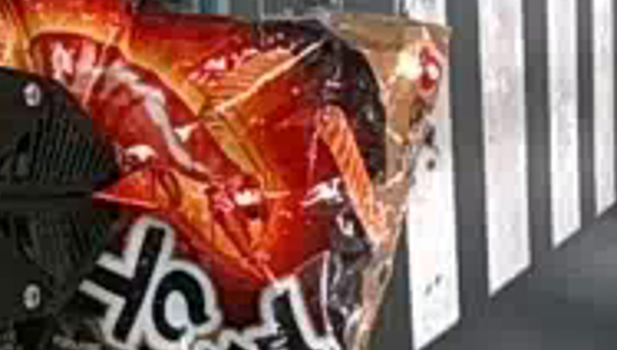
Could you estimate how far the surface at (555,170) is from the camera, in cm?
397.6 cm

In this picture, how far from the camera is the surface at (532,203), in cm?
367.9 cm

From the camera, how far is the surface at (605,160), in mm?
4896 mm

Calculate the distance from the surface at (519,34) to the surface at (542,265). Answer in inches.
49.5 in

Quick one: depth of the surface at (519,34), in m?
3.481 m

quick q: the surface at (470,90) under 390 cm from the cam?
Yes

